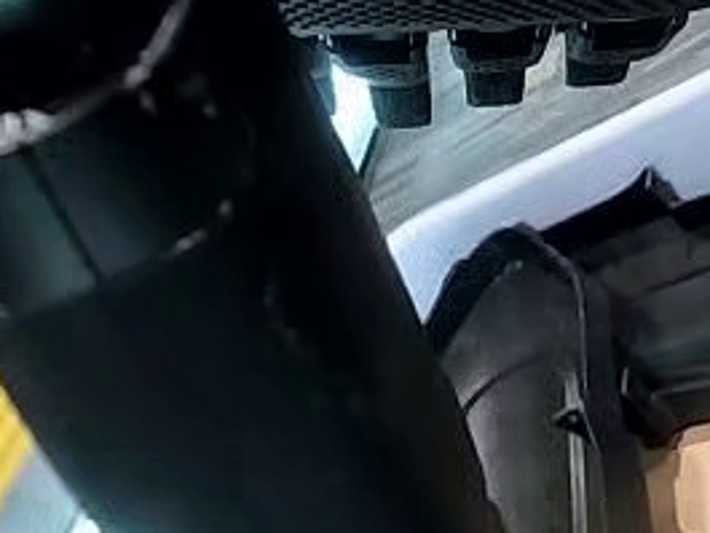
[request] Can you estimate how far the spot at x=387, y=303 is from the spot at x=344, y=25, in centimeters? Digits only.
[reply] 4.0
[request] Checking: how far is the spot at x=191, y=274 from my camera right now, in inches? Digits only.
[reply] 2.1
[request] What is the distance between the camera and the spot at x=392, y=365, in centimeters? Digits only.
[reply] 6.4
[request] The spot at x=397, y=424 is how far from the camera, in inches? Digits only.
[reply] 2.5
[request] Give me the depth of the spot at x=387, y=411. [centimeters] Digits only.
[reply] 6.4
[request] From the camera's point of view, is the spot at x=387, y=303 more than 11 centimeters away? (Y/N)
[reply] N
